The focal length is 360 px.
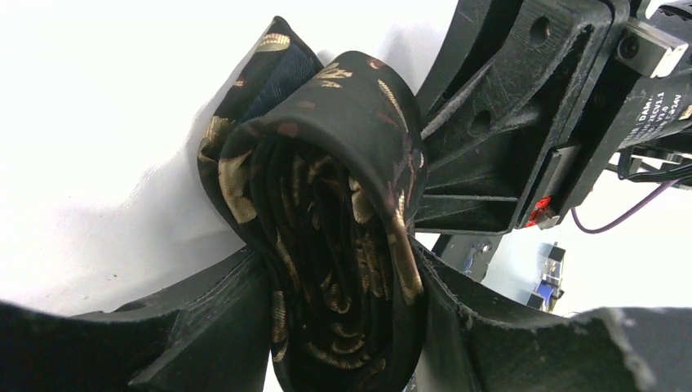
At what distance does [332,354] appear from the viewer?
0.398 ft

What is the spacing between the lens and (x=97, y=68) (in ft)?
0.288

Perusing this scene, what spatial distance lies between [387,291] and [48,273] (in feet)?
0.306

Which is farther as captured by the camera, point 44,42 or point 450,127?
point 450,127

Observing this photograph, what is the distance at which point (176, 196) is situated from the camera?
113 mm

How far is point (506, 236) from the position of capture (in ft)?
1.465

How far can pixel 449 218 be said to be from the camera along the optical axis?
0.551 ft

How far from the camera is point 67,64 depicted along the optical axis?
8.3 centimetres

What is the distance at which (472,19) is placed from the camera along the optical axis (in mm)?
140

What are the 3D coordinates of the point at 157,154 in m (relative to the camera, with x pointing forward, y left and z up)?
(0.105, 0.057, 0.014)

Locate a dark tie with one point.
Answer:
[326, 162]

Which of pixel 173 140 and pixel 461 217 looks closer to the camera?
pixel 173 140

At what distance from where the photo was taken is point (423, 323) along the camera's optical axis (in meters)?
0.098

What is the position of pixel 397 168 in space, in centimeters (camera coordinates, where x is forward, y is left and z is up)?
(10.4, -1.4, 0.9)

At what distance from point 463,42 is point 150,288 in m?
0.148

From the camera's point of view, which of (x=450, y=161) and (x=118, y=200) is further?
(x=450, y=161)

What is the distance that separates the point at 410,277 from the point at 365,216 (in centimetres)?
2.1
